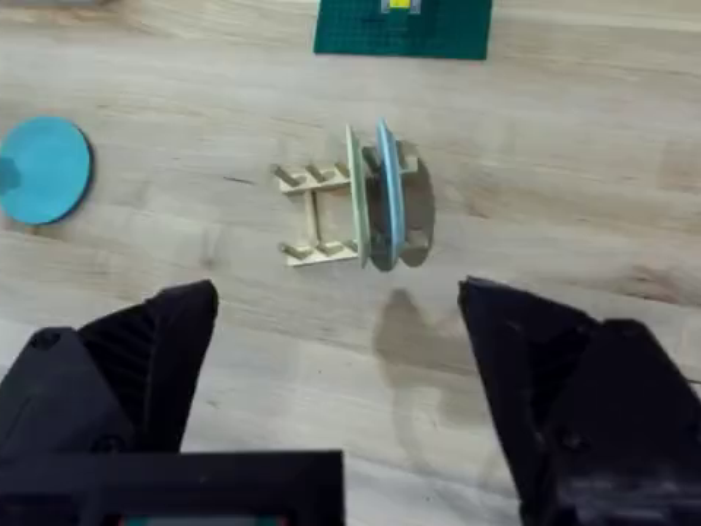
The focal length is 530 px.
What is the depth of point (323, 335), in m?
0.481
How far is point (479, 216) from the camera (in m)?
0.463
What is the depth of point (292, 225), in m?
0.498
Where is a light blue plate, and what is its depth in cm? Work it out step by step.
Position in the image: (44, 155)
Edges: (42, 117), (42, 222)
Size in pixels = 222 - 117 = 105 px
True size: about 11.3 cm
Distance from the camera = focal length * true size / size in pixels = 530 * 11.3 / 105 = 57.0 cm
